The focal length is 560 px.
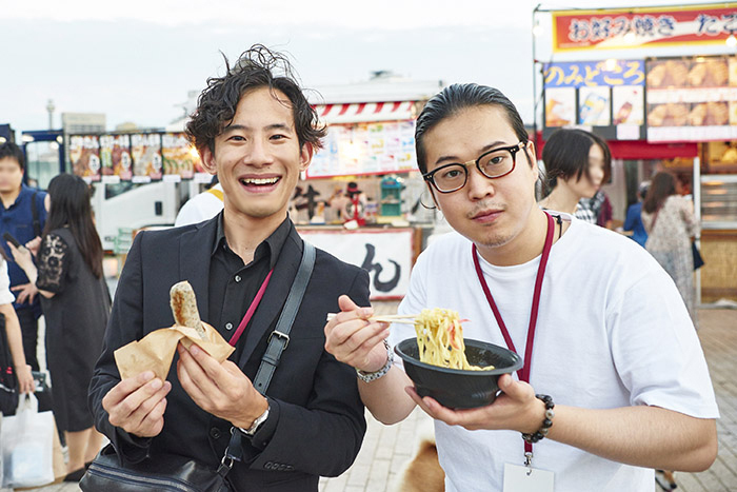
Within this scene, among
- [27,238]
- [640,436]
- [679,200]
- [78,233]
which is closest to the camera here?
[640,436]

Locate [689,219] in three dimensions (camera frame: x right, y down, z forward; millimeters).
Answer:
(4161, -342, 7301)

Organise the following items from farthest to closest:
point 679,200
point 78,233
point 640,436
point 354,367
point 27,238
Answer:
1. point 679,200
2. point 27,238
3. point 78,233
4. point 354,367
5. point 640,436

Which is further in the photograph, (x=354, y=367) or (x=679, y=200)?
(x=679, y=200)

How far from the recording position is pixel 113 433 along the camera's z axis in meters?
1.64

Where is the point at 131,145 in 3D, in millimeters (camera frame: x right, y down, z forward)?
(-5058, -2131, 11984)

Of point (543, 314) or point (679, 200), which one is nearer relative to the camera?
point (543, 314)

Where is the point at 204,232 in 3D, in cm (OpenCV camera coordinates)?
(-58, -5, 199)

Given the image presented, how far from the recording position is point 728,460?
462cm

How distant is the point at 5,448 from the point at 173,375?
315 centimetres

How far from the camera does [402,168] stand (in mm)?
10914

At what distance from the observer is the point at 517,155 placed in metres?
1.76

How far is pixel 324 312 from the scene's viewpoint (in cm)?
188

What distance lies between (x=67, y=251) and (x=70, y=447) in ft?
5.19

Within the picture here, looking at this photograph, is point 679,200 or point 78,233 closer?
point 78,233

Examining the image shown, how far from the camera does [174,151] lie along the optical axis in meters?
11.7

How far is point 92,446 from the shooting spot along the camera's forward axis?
4.70m

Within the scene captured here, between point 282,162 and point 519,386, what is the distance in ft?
3.57

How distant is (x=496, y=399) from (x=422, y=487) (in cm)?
115

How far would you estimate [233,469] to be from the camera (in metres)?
1.79

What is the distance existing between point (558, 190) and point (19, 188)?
4862mm

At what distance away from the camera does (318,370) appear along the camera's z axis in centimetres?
190

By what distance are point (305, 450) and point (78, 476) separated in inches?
144
